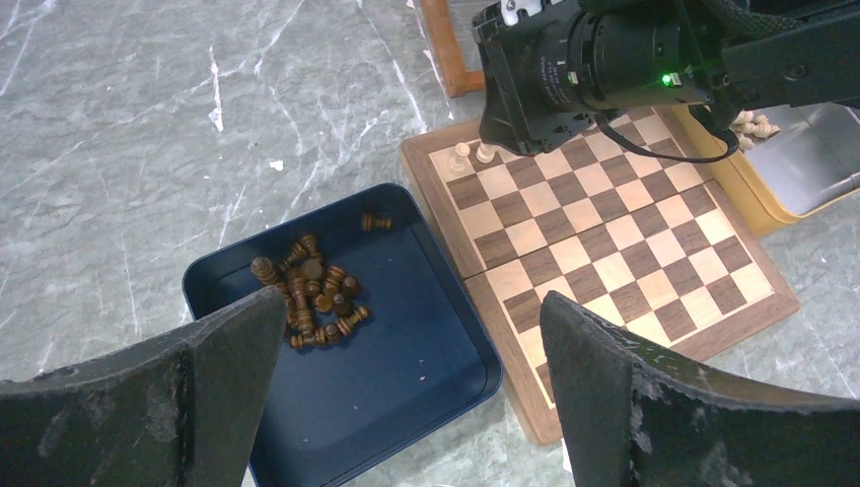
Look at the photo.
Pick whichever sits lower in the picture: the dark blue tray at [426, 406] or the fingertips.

The dark blue tray at [426, 406].

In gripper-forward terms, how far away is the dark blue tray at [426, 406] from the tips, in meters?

0.042 meters.

